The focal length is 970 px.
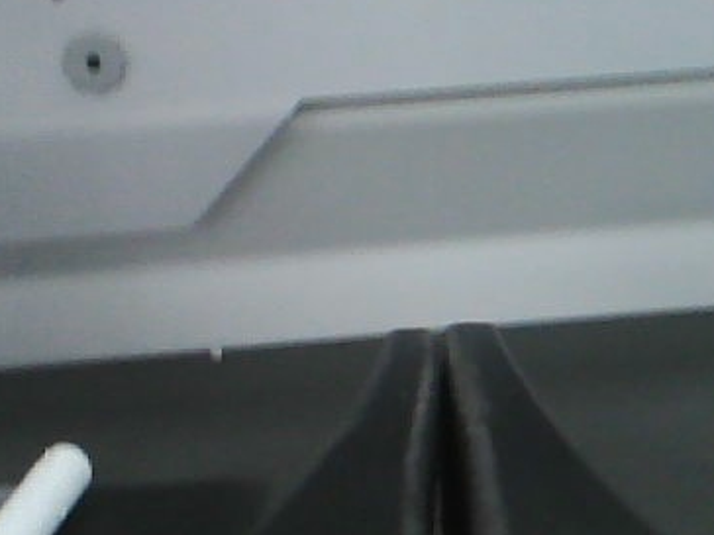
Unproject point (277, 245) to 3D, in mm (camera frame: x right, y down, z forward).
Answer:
(-73, -20, 900)

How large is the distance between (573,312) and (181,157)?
39.1 centimetres

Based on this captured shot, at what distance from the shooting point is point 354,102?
0.848 metres

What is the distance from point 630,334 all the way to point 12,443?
52.5cm

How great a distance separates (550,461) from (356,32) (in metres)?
0.761

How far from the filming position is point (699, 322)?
34.55 inches

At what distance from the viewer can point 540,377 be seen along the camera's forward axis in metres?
0.808

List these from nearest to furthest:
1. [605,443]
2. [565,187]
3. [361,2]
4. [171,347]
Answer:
[605,443] < [361,2] < [565,187] < [171,347]

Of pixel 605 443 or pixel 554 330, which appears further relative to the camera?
pixel 554 330

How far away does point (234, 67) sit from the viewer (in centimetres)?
82.9

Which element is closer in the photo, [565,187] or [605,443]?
[605,443]

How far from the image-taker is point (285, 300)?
0.920 m

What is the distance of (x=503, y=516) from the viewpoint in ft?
0.254

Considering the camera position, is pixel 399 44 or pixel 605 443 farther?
pixel 399 44

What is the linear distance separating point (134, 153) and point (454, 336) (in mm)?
782

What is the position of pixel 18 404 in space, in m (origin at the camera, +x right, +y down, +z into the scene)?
(-0.288, 0.115, 0.875)

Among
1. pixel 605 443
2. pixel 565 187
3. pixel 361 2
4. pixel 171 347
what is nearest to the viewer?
pixel 605 443

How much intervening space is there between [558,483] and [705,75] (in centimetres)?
81.9

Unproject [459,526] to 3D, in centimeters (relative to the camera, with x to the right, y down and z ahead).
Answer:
(1.0, 2.5, 9.9)

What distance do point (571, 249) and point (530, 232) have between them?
0.043 m

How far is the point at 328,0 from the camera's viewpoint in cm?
80.7

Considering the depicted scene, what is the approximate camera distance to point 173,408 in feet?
2.731

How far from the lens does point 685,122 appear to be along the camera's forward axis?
0.839 m
